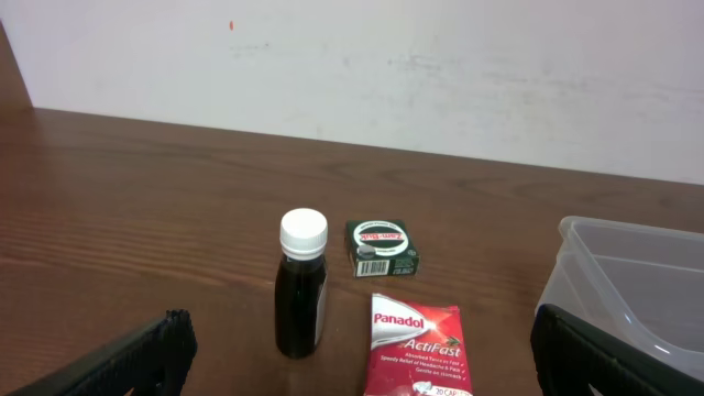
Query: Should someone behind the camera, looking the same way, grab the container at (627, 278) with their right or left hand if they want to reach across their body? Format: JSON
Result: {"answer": "left"}
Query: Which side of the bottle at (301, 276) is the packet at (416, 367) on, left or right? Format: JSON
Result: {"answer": "right"}
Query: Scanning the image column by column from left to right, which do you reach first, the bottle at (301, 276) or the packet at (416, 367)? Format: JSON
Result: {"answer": "the bottle"}
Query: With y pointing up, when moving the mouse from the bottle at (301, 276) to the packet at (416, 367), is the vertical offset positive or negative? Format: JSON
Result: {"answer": "negative"}
